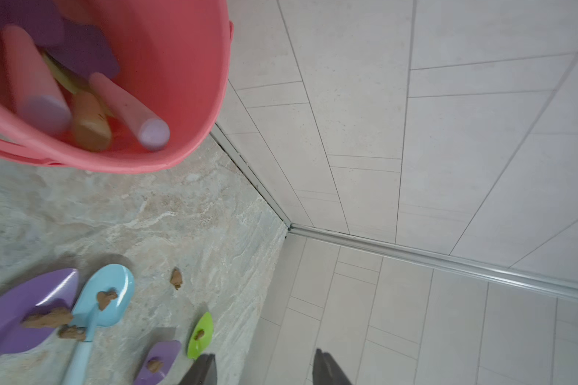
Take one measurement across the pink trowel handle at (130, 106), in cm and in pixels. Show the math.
True span ≈ 2.1 cm
Edges: (119, 118), (138, 99)
Span in pixels = √((138 - 119)² + (118 - 99)²) = 27 px
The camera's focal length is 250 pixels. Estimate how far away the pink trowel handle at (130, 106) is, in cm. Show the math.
Depth = focal length × true span / span in pixels = 250 × 2.1 / 27 = 19.4 cm
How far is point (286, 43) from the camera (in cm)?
30.3
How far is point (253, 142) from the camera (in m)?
0.518
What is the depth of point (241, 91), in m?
0.403
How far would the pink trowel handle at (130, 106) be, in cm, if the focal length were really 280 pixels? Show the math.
Depth = focal length × true span / span in pixels = 280 × 2.1 / 27 = 21.8 cm
